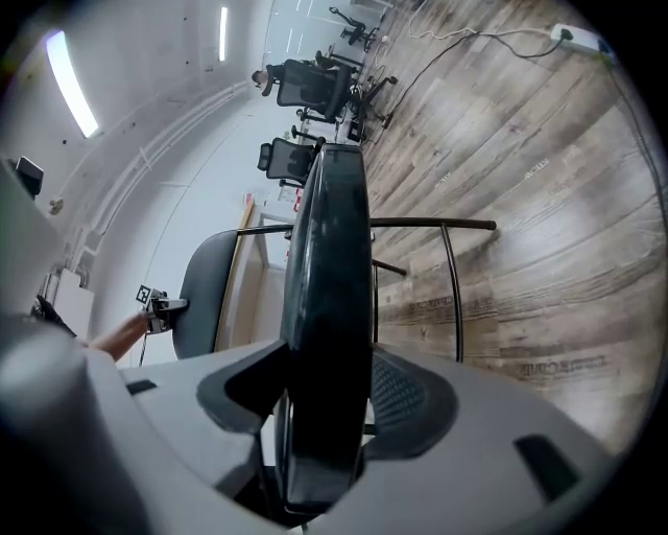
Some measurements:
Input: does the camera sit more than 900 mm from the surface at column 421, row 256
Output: no
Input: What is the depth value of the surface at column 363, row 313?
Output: approximately 88 mm
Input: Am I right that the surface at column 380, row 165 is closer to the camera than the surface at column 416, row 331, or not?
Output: no
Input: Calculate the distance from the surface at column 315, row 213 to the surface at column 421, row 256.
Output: approximately 614 mm
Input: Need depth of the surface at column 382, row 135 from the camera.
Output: approximately 1001 mm
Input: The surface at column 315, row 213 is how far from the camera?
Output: approximately 103 mm
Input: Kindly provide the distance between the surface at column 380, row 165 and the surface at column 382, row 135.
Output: approximately 312 mm
